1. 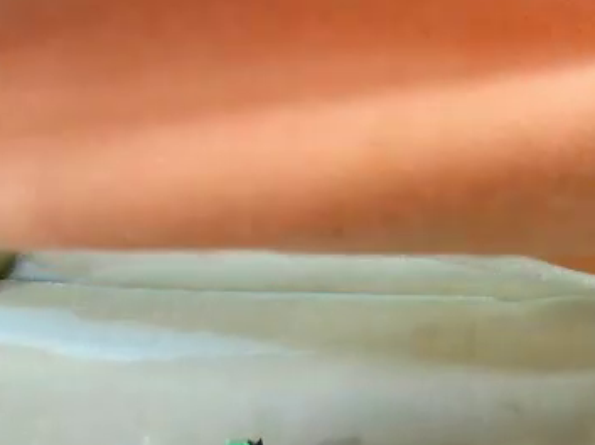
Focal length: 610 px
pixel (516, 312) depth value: 17.2 cm
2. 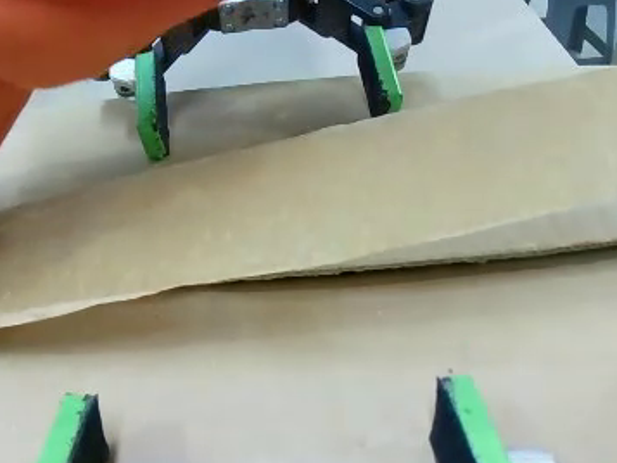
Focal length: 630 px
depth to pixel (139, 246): 20.5 cm
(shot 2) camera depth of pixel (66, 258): 20.3 cm
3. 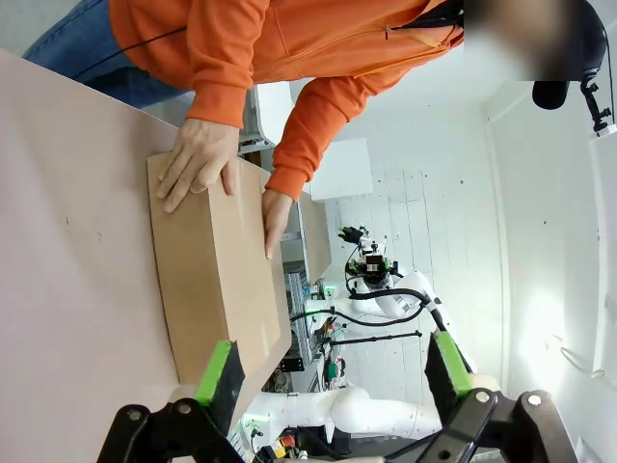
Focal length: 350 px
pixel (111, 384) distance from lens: 34.2 cm
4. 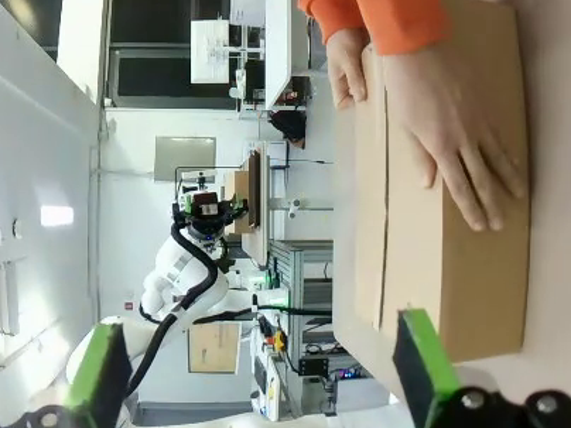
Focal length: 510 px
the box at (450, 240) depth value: 44.7 cm
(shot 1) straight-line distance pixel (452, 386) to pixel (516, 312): 3.3 cm
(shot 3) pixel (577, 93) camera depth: 200.8 cm
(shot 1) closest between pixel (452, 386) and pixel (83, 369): pixel (452, 386)
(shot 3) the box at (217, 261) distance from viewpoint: 46.4 cm
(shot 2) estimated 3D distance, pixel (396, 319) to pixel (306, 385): 3.3 cm
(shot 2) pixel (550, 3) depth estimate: 182.2 cm
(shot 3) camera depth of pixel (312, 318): 210.7 cm
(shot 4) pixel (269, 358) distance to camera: 287.0 cm
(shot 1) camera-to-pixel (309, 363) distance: 17.3 cm
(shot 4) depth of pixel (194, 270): 104.0 cm
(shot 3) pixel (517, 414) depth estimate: 8.0 cm
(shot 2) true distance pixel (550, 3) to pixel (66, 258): 197.9 cm
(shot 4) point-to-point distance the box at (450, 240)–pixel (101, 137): 535.4 cm
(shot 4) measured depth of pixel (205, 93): 551.3 cm
